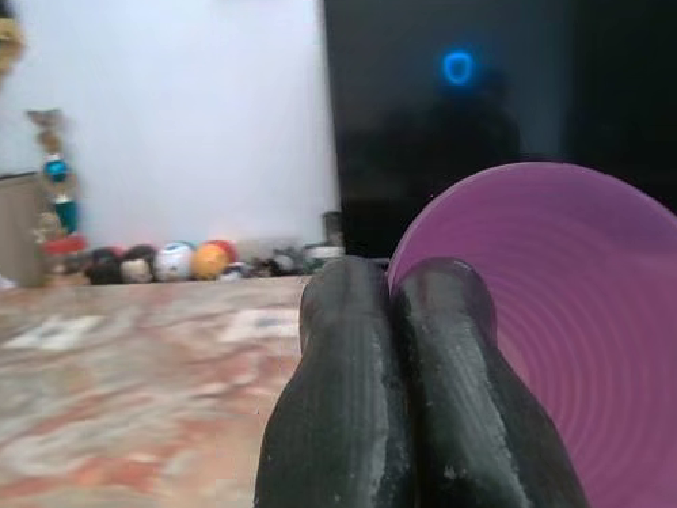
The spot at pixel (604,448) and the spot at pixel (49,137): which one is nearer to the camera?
The spot at pixel (604,448).

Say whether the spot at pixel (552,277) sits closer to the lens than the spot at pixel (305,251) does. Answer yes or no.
Yes.

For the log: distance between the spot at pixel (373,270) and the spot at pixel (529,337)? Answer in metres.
0.063 m.

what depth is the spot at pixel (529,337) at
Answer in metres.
0.141 m.

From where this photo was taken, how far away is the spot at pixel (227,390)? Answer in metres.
0.518 m.

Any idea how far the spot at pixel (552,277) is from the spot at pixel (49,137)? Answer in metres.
1.545 m.

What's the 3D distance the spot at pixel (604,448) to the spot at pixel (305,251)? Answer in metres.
1.280 m.

